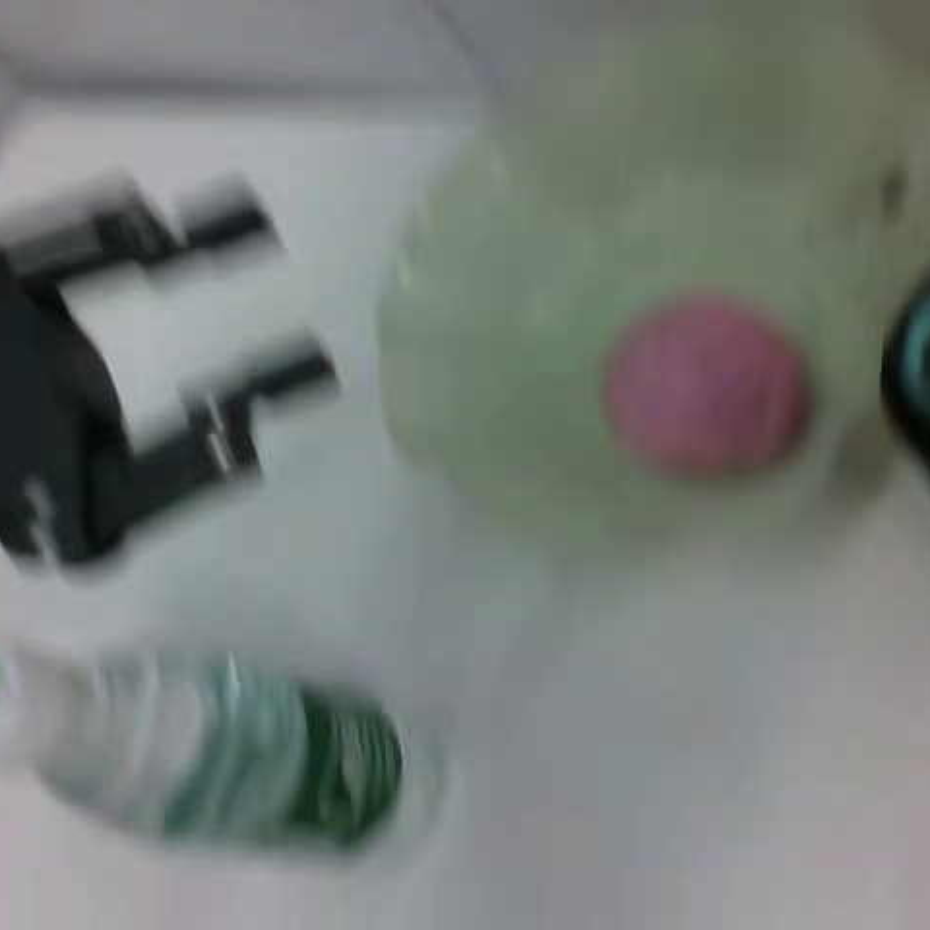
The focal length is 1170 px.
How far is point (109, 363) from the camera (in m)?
0.613
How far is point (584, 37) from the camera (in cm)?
45.7
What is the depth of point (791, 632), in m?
0.378
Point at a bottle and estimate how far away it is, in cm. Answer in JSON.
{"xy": [175, 746], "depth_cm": 32.0}
